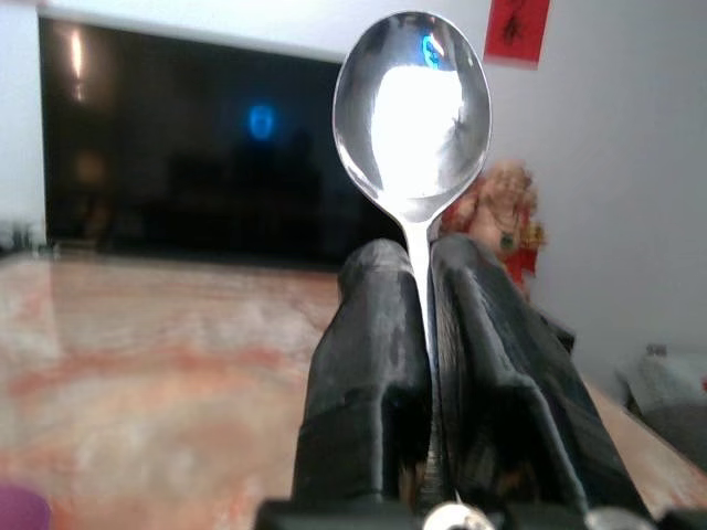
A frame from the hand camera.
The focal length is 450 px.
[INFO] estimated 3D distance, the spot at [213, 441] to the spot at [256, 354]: 0.194 m
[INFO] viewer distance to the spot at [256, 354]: 0.600 m
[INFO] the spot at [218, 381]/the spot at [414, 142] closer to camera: The spot at [414, 142]
